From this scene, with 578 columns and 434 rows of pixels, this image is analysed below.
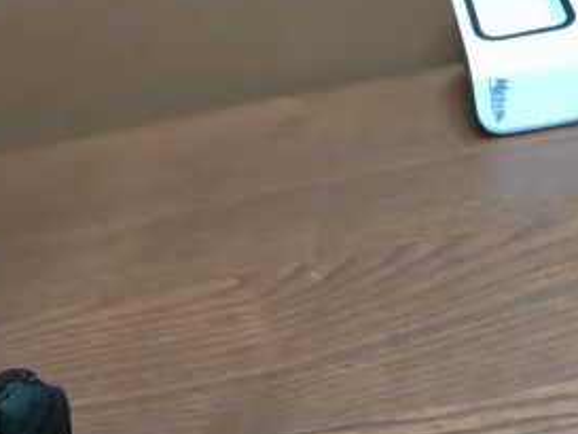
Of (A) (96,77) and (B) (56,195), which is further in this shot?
(A) (96,77)

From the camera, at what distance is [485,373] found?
30.8cm

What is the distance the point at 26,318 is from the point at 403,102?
0.318 meters

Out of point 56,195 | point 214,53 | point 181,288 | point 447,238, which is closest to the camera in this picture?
point 447,238

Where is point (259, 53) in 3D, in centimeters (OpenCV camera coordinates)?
(-2.6, -15.0, 63.3)

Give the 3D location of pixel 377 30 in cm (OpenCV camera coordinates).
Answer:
(8.0, -16.7, 60.4)

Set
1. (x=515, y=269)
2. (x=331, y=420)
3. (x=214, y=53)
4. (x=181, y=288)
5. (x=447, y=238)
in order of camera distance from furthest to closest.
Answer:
(x=214, y=53), (x=181, y=288), (x=447, y=238), (x=515, y=269), (x=331, y=420)

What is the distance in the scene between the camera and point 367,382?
0.325m

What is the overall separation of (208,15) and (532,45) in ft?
0.980

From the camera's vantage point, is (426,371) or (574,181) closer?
(426,371)

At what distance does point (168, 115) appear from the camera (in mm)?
684

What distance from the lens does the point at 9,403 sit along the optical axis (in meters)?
0.093

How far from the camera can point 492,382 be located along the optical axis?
0.304 meters

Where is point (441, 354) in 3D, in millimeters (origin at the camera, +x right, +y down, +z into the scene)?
(73, 65, 325)

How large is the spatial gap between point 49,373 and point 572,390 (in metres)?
0.269

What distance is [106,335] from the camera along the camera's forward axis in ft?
1.333

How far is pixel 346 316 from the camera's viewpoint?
1.200ft

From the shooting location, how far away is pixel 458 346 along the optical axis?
0.326 m

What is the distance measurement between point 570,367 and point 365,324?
10.4cm

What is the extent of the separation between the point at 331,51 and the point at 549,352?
38.8 cm

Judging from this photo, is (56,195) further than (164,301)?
Yes

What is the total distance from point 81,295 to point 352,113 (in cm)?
25.2

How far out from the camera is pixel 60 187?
581 mm
